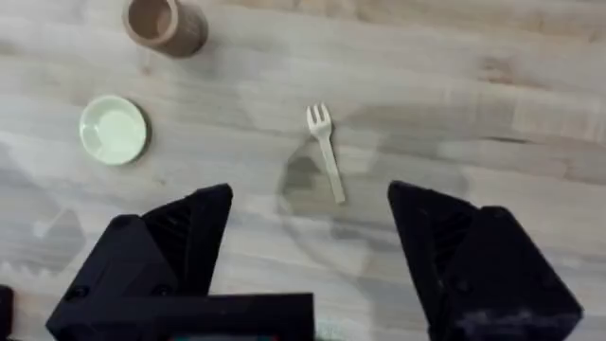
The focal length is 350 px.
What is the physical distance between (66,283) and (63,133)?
18.7cm

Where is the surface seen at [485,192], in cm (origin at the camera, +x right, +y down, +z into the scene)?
(19.4, 3.0, 37.8)

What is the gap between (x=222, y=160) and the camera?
399 millimetres

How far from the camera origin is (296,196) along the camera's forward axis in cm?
39.6

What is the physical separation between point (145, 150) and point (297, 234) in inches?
7.95

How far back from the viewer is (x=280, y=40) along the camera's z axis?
381 mm

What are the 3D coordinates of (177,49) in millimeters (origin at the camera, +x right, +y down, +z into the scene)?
(-136, -122, 364)

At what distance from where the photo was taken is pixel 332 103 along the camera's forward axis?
0.38 meters

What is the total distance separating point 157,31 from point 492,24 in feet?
1.15

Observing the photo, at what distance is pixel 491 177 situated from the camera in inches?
14.80

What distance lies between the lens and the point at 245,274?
410 mm

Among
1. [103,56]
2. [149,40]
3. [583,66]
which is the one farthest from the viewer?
[103,56]

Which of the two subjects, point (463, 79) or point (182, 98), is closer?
point (463, 79)

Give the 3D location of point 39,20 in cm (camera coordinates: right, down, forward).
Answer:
(-31.1, -16.9, 40.1)

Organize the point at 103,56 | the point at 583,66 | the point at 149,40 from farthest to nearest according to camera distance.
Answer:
the point at 103,56
the point at 583,66
the point at 149,40

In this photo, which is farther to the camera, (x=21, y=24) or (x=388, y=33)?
(x=21, y=24)

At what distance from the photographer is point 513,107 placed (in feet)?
1.21

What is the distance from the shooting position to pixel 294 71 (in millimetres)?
383

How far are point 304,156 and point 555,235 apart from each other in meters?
0.29

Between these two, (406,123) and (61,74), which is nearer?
(406,123)

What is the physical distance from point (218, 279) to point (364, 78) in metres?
0.29

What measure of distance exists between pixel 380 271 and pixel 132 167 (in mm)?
314

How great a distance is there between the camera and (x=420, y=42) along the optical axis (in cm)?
36.9
